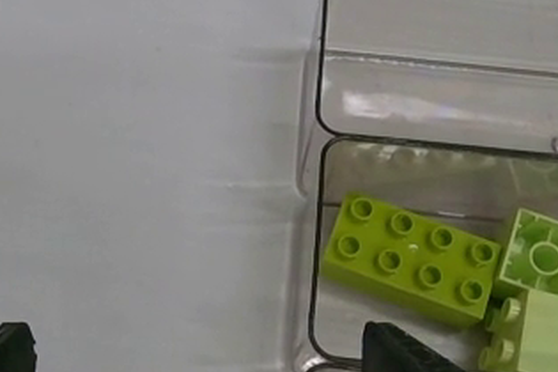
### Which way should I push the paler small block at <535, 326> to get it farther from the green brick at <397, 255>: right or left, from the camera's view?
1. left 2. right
2

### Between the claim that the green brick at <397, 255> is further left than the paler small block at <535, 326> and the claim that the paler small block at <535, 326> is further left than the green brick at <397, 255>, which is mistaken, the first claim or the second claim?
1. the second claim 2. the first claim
1

